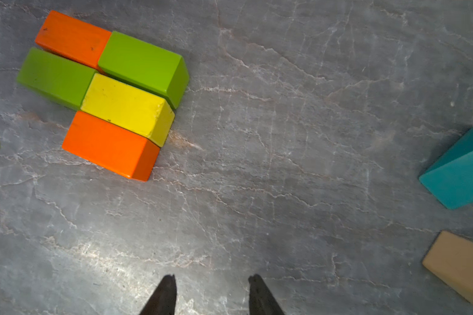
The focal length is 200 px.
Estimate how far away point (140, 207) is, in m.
0.170
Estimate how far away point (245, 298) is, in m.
0.154
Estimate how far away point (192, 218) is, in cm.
16.5
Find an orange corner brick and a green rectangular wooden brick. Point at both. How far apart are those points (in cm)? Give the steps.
Orange corner brick: pixel (113, 147), depth ≈ 14.7 cm
Green rectangular wooden brick: pixel (53, 75), depth ≈ 16.0 cm
Gap in the image plane ≈ 7.7 cm
Depth gap = 16.0 − 14.7 = 1.3 cm
Total distance = √(gap in the image plane² + depth gap²) = √(7.7² + 1.3²) = 7.8 cm
